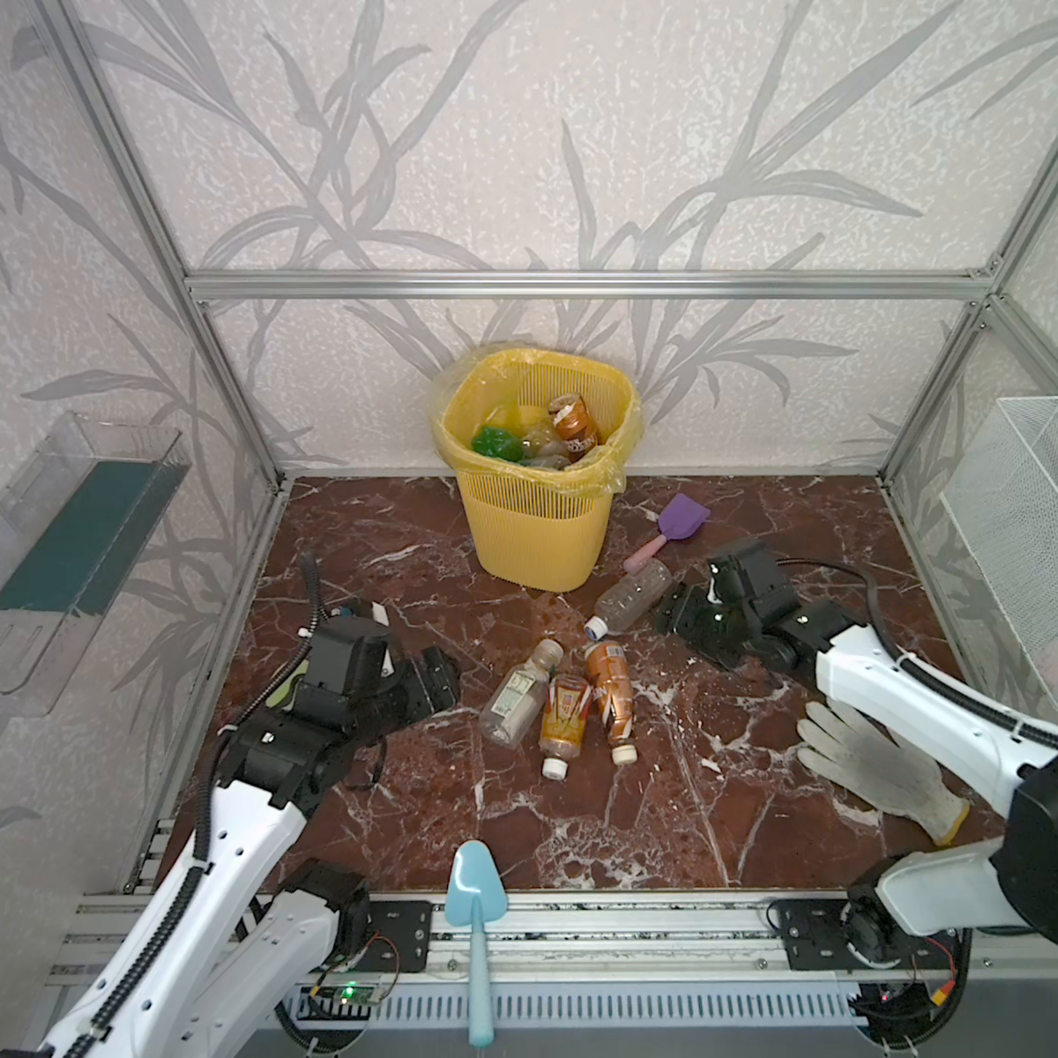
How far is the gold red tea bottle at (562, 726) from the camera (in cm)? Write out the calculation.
Real span ≈ 14.5 cm
Edges: (553, 782), (571, 671)
Span in the image = √((571 − 553)² + (782 − 671)²) = 112 px
Focal length ≈ 650 px
Distance from the camera = focal length × real span / span in the image = 650 × 14.5 / 112 = 84.2 cm
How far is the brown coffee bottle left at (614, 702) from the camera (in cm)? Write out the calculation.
Real span ≈ 16.9 cm
Edges: (604, 639), (623, 765)
Span in the image = √((623 − 604)² + (765 − 639)²) = 127 px
Distance from the camera = focal length × real span / span in the image = 650 × 16.9 / 127 = 86.5 cm
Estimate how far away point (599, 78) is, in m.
0.791
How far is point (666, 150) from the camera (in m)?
0.857
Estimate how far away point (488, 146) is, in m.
0.847
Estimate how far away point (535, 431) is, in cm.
102.8
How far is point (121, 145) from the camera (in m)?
0.809
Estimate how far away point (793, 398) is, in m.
1.174
